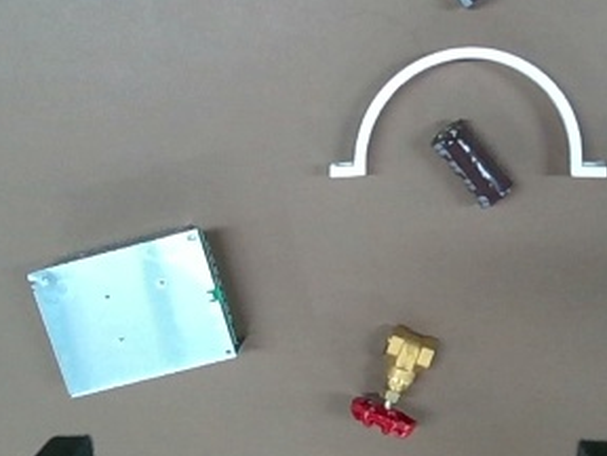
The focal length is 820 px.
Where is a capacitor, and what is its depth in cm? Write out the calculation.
Position in the image: (471, 167)
Opposite edges: (442, 127), (502, 197)
Span in pixels = √((502 − 442)² + (197 − 127)²) = 92 px
True span ≈ 6.6 cm
Distance = focal length × true span ÷ span in pixels = 820 × 6.6 ÷ 92 = 58.8 cm
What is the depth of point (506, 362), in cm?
62.8
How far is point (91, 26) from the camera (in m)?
0.594
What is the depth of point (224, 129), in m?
0.605
